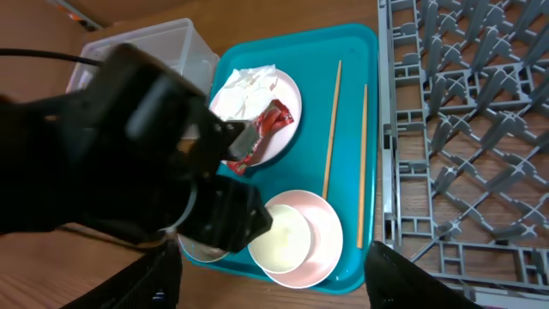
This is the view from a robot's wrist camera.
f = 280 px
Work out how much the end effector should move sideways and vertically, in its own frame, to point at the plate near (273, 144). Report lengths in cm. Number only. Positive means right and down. -0.1, 10.5
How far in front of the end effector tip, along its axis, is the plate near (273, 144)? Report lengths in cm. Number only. 34.9
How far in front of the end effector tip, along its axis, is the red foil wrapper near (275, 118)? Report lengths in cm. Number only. 35.9
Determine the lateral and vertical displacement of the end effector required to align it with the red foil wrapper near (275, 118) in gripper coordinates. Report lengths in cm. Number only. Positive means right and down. 0.3, 6.5
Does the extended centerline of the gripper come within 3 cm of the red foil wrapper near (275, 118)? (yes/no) no
